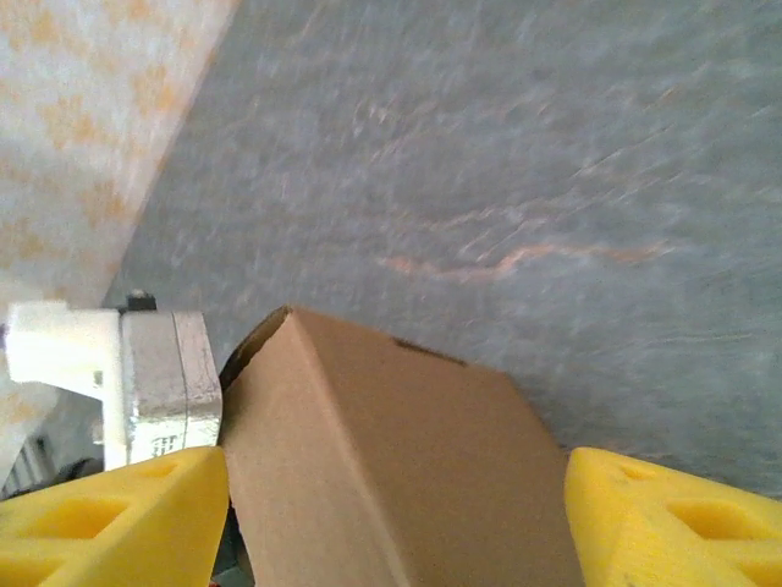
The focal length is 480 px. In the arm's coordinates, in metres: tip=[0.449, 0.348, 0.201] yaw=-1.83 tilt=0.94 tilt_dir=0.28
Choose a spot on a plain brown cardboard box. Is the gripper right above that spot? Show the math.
Plain brown cardboard box: pixel (392, 461)
Where the gripper would land: (604, 454)
Gap right in the image ≈ -0.018 m
Gap up in the image ≈ 0.000 m
Image right, in the arm's axes = (cos(yaw), sin(yaw)) = (cos(-1.83), sin(-1.83)) = (-0.256, -0.967)
Image up, in the arm's axes = (-sin(yaw), cos(yaw)) = (0.967, -0.256)
Move = gap right × image right + gap up × image up = -0.018 × (-0.256, -0.967) + 0.000 × (0.967, -0.256) = (0.005, 0.017) m
New position = tip + move = (0.449, 0.348) + (0.005, 0.017) = (0.454, 0.365) m
Length of the move = √(0.005² + 0.017²) = 0.018 m
Lined up (within 0.02 m)? 0.018 < 0.02, so yes
